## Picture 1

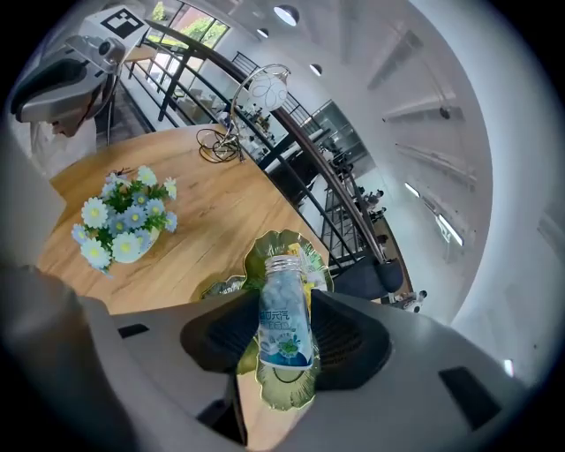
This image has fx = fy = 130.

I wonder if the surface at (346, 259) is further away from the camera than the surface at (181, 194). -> yes
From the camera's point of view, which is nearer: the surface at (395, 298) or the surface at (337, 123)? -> That would be the surface at (395, 298).
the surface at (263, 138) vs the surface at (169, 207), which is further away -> That's the surface at (263, 138).
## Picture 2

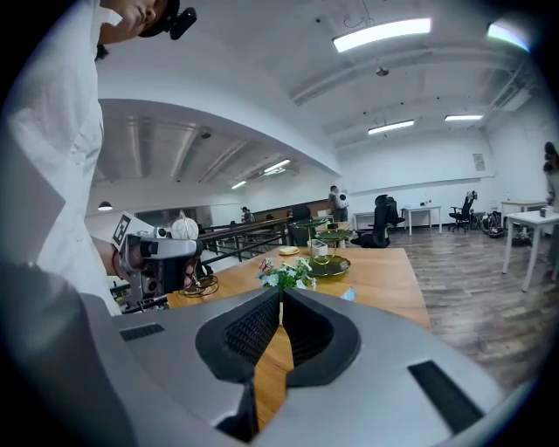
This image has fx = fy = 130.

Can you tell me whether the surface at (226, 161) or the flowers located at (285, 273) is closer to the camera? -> It's the flowers located at (285, 273).
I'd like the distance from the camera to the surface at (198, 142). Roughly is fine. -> Roughly 3174 mm.
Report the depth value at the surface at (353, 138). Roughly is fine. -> Estimated at 3624 mm.
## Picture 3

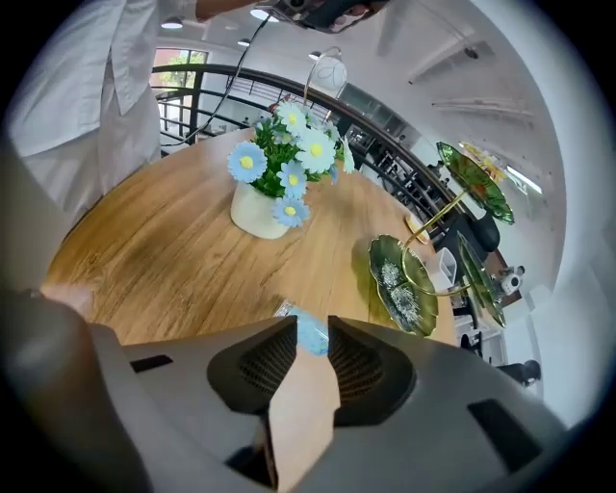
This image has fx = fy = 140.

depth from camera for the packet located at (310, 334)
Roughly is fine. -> Somewhere near 152 mm.
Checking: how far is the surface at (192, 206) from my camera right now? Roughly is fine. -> Maybe 200 mm.
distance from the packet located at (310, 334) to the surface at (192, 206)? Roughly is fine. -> About 262 mm.
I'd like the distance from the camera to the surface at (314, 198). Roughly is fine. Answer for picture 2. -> Estimated at 5353 mm.
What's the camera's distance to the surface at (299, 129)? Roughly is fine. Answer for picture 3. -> About 118 mm.
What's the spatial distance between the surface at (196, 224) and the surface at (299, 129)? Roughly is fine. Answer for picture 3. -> Estimated: 194 mm.
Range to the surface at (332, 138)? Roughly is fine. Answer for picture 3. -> Looks like 196 mm.
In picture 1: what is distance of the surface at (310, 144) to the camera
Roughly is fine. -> It's roughly 772 mm from the lens.
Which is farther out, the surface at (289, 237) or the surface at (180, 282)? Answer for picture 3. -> Farther: the surface at (289, 237)
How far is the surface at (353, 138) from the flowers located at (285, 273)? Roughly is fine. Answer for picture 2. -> That's roughly 5026 mm.
